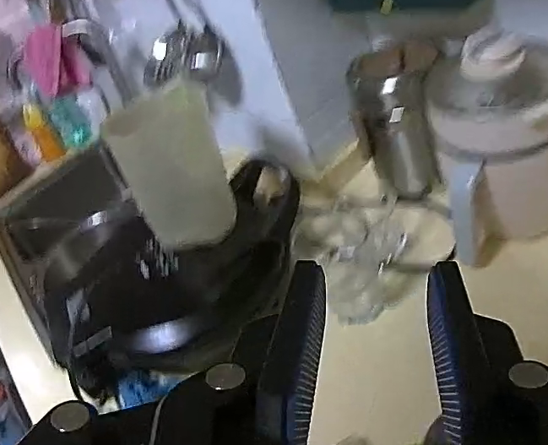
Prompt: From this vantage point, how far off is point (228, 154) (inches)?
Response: Approximately 34.9 in

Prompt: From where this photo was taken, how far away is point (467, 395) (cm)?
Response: Approximately 7.6 cm

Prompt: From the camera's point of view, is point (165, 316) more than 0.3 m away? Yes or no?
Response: Yes

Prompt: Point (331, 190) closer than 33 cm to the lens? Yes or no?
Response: No

